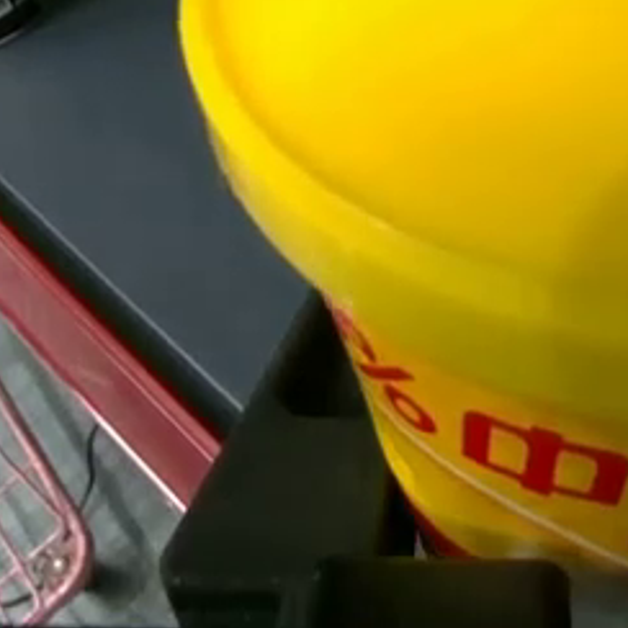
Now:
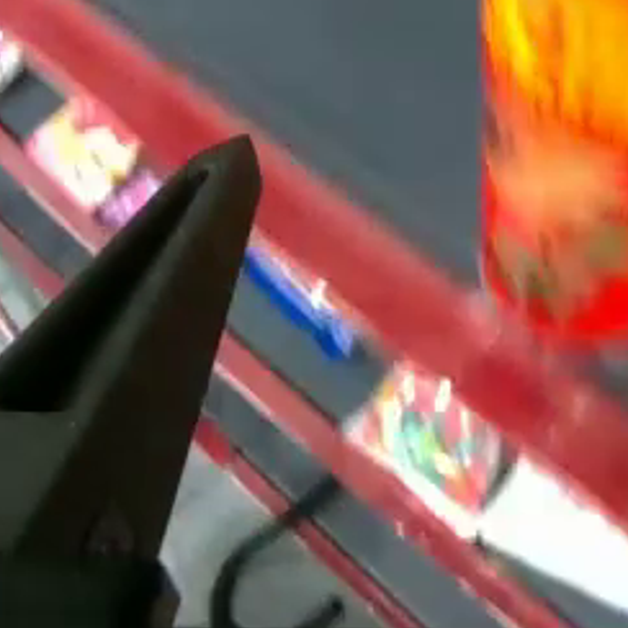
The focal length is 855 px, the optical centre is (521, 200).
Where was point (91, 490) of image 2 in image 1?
on the gripper
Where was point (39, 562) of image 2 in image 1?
on the gripper
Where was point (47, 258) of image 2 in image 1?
hidden
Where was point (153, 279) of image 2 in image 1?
on the gripper
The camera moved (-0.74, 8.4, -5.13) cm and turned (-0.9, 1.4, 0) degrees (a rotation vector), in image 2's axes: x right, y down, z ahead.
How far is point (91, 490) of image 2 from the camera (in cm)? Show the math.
Match in image 1: it moves with the camera, so can't triangulate
Depth ≈ 7.7 cm
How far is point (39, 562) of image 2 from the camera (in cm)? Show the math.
Match in image 1: it moves with the camera, so can't triangulate
Depth ≈ 6.6 cm
